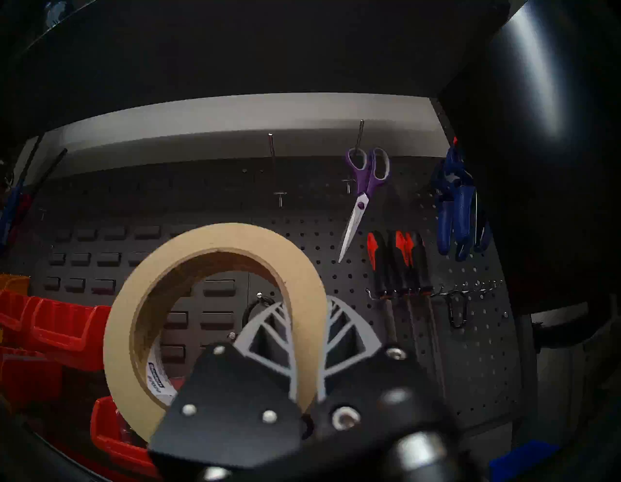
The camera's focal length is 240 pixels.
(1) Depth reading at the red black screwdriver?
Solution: About 36.5 cm.
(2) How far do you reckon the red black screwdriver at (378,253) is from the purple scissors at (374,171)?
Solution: About 12.9 cm.
